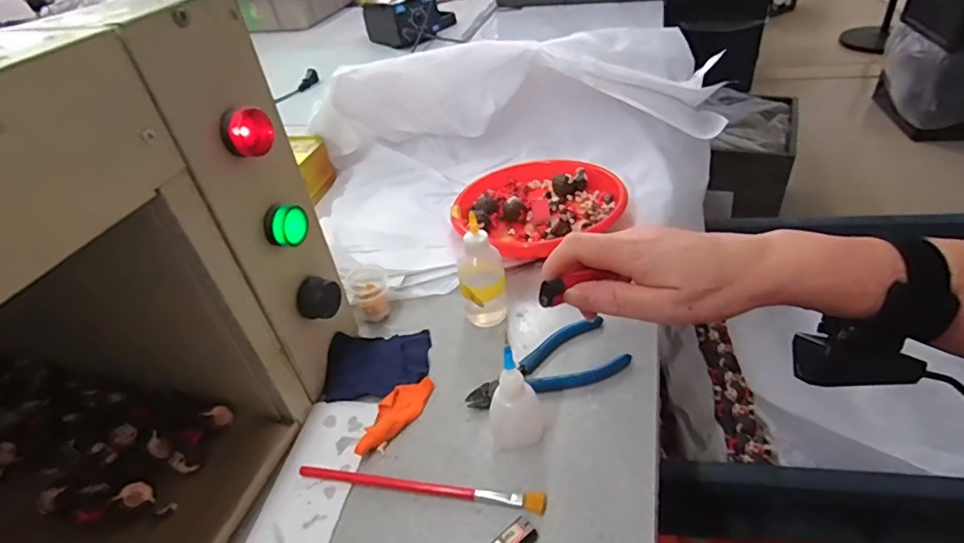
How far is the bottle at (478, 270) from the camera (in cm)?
43.2
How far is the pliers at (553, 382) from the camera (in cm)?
40.4
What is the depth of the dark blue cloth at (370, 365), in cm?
42.6
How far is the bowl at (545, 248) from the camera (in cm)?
56.1
